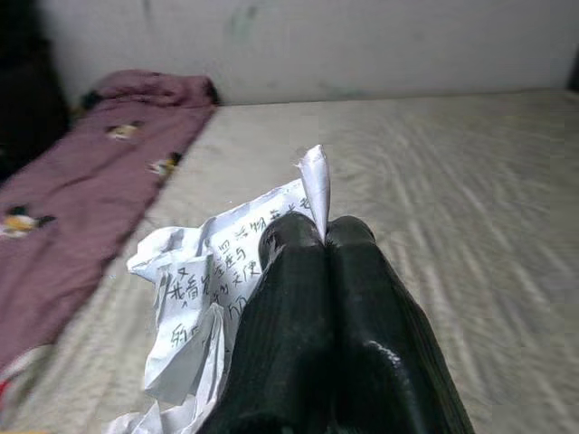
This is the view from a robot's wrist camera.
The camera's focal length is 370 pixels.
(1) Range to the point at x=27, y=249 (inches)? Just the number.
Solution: 28.8
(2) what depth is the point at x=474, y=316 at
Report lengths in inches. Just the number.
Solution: 21.5
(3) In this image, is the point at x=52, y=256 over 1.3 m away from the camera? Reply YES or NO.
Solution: NO.
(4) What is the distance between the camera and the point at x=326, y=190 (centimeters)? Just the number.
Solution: 10.2
